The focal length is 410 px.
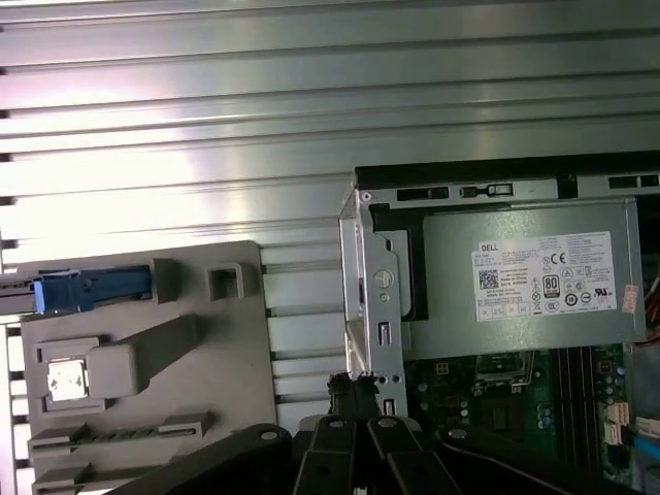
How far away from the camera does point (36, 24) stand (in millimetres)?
371

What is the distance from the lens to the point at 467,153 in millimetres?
377

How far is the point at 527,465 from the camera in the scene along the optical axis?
96mm

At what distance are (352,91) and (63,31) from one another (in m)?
0.272

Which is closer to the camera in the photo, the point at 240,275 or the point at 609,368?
the point at 240,275

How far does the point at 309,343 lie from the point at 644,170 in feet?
0.896

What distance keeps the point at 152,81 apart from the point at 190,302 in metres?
0.206

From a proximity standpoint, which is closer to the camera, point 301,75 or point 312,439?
point 312,439

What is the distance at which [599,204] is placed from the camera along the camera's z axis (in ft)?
0.716

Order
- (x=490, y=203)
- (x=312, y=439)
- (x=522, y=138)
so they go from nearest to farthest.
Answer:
(x=312, y=439), (x=490, y=203), (x=522, y=138)

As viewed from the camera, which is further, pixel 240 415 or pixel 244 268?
pixel 240 415

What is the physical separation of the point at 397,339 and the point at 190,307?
227 millimetres

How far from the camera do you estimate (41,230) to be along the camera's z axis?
36.8 centimetres

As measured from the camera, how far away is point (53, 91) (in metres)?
0.371

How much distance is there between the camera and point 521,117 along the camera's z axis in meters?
0.378

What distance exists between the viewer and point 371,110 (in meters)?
0.376

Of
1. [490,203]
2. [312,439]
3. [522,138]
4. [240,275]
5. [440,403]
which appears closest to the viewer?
[312,439]

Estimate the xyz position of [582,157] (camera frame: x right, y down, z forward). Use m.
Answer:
(0.131, -0.049, 0.210)

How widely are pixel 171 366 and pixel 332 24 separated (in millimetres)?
346

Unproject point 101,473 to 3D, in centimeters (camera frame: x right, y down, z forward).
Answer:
(-20.1, 19.6, 35.6)

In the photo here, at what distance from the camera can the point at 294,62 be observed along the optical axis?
14.78 inches

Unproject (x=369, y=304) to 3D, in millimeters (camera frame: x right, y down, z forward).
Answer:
(20, 26, 201)

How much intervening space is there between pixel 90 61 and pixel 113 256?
0.182 metres
